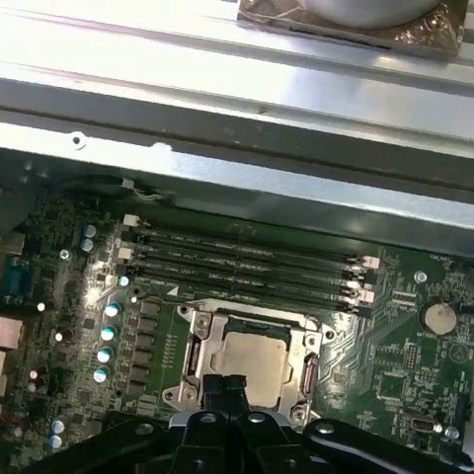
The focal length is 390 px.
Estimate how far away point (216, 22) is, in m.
0.283
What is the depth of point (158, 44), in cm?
28.3
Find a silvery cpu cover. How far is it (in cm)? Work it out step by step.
Location: (244, 318)
Edges: (184, 352), (317, 374)
Span in the image = √((317 - 184)² + (374 - 352)²) = 135 px
Actual span ≈ 8.4 cm
Depth = focal length × actual span / span in the image = 390 × 8.4 / 135 = 24.3 cm
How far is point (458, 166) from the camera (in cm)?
10.2
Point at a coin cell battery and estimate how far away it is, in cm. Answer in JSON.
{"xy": [436, 316], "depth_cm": 24.4}
